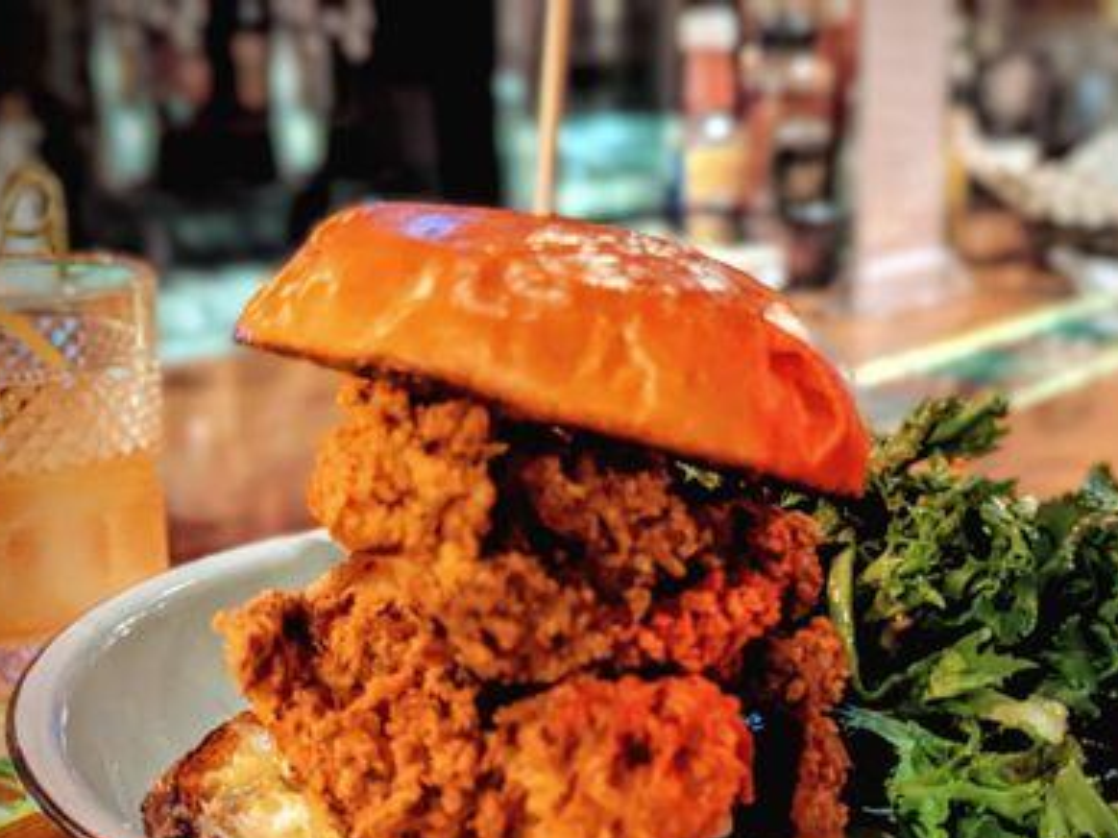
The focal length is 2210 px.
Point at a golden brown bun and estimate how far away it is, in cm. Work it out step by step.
Pixel: (571, 332)
Opposite edges: (289, 263), (854, 407)
Size in the image = √((854 − 289)² + (407 − 263)²) = 583 px
Actual size ≈ 10.8 cm
Depth = focal length × actual size ÷ size in the image = 2210 × 10.8 ÷ 583 = 40.9 cm
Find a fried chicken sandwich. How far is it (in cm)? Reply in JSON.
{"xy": [537, 591], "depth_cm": 40.5}
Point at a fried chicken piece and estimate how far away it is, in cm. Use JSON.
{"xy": [497, 793], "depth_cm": 40.6}
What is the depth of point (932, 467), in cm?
54.2
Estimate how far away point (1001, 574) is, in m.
0.505
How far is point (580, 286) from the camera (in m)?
0.407
